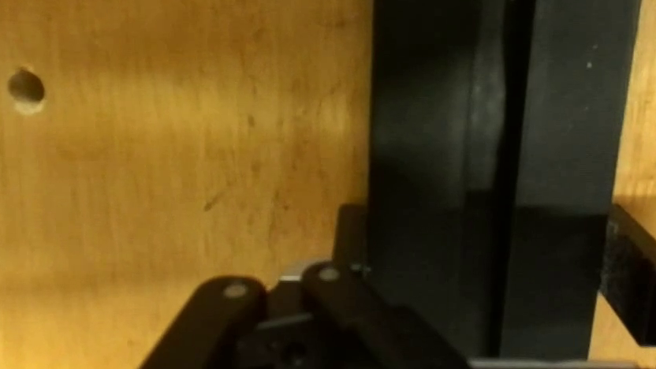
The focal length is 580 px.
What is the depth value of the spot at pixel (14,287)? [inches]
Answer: 7.1
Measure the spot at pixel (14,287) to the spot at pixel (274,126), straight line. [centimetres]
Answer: 9.2
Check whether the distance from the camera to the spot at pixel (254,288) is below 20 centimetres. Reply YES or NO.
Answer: YES.
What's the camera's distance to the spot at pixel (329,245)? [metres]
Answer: 0.171
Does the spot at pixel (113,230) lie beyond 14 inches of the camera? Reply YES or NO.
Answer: NO.
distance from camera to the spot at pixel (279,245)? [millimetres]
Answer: 172
